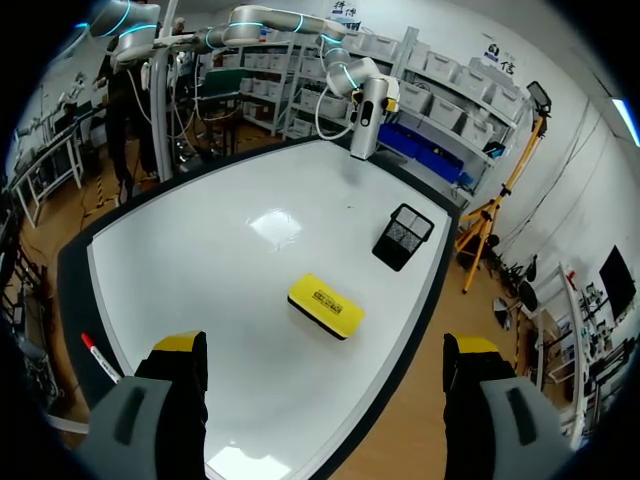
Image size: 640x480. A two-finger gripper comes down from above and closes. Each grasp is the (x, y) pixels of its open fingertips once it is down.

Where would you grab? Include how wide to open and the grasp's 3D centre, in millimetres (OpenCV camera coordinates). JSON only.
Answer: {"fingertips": [[382, 228], [418, 254]], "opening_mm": 90, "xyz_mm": [150, -7, 400]}

